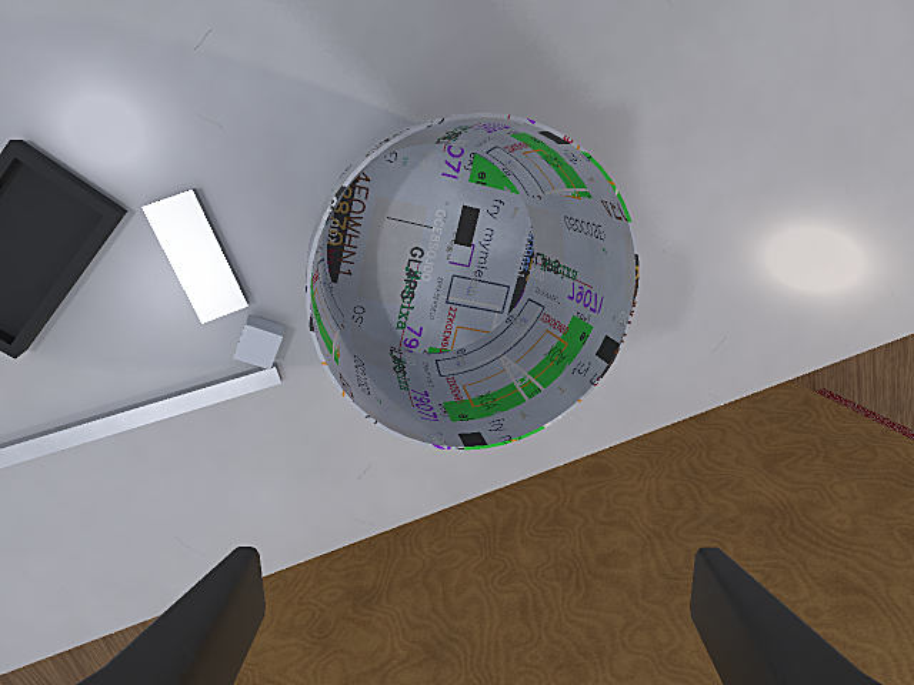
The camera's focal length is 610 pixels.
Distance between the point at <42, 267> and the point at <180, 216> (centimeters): 8.8 centimetres
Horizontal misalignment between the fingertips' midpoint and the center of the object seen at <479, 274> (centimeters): 5.8 centimetres
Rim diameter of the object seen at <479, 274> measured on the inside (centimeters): 17.1 centimetres
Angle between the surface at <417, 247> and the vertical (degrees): 90°
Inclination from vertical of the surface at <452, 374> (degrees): 10°
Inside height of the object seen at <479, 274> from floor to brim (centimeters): 12.3 centimetres
